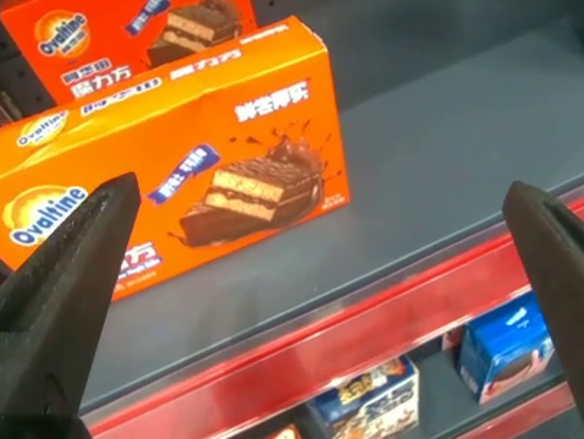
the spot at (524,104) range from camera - 0.313 meters
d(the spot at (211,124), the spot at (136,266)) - 0.093 meters
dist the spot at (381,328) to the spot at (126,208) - 0.172 meters
